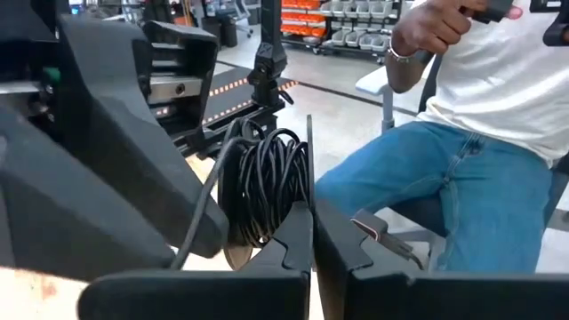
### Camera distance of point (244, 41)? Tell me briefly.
Depth: 4698 mm.

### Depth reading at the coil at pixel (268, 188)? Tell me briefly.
Close to 119 mm.

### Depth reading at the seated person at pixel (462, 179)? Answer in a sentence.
The seated person at pixel (462, 179) sits about 763 mm away.

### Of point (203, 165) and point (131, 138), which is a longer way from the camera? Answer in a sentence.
Point (203, 165) is further away.

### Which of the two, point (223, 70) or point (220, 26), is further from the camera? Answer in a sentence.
That's point (220, 26).

